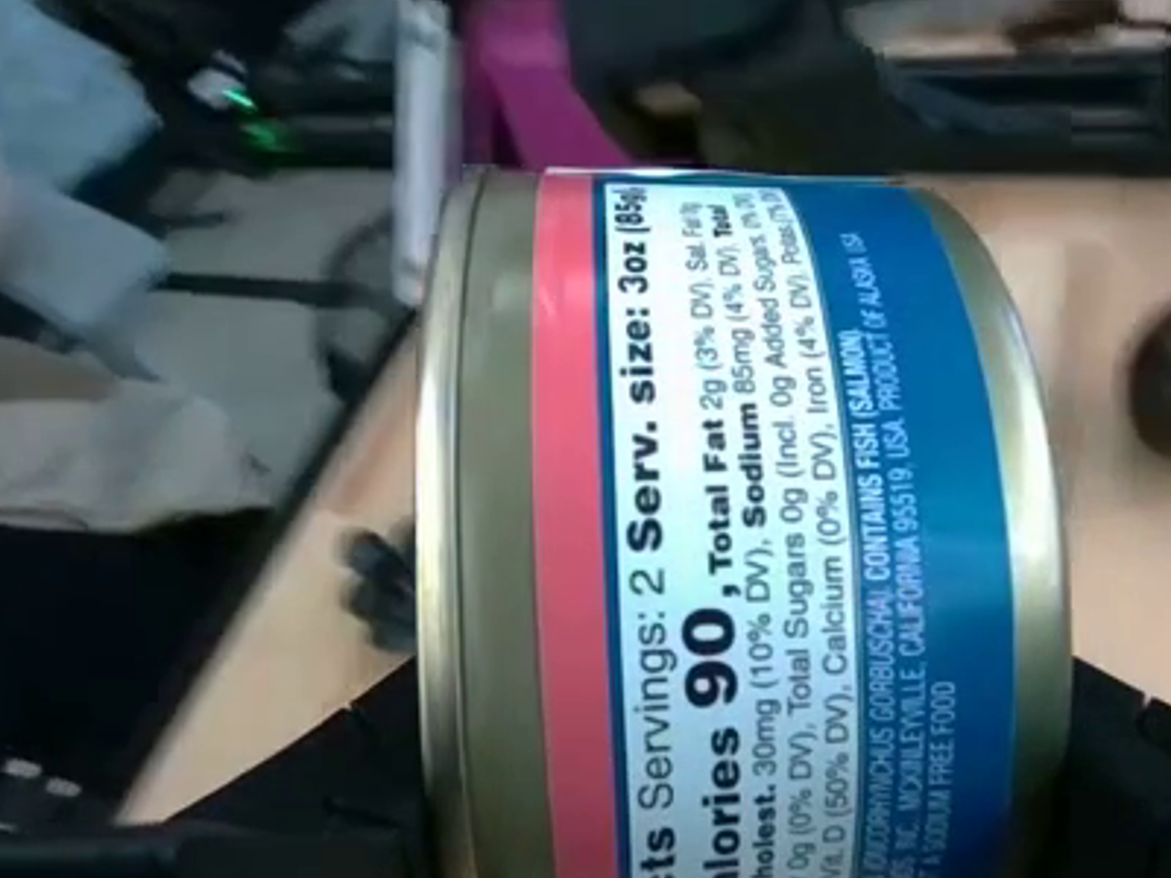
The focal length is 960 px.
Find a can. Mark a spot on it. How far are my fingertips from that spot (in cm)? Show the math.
Where the fingertips would meet: at (737, 634), depth ≈ 10.9 cm
Can: at (745, 645), depth ≈ 6.1 cm
Forward = object depth − fingertip depth = 6.1 − 10.9 = -4.8 cm
Right of the fingertips ≈ -0.4 cm
Down from the fingertips ≈ -0.7 cm
Distance = √(forward² + right² + down²) = √((-4.8)² + (-0.4)² + (-0.7)²) = 4.9 cm
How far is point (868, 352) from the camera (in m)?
0.07
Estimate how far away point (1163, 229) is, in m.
0.41
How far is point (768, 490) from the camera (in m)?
0.06
